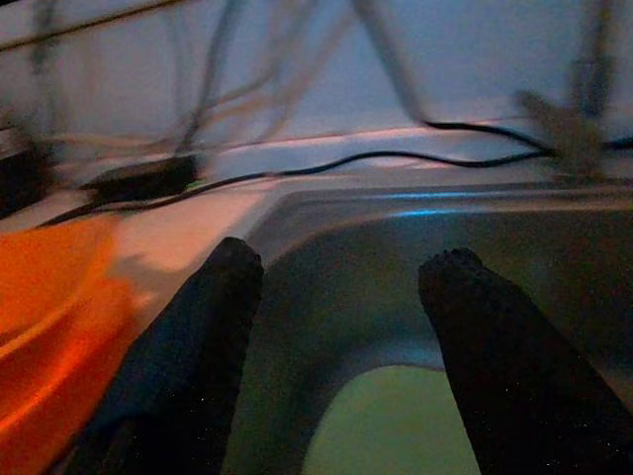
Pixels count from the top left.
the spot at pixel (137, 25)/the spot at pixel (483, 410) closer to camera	the spot at pixel (483, 410)
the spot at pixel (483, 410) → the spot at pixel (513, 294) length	0.9 inches
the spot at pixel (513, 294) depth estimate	3.0 inches
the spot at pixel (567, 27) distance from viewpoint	12.1 inches
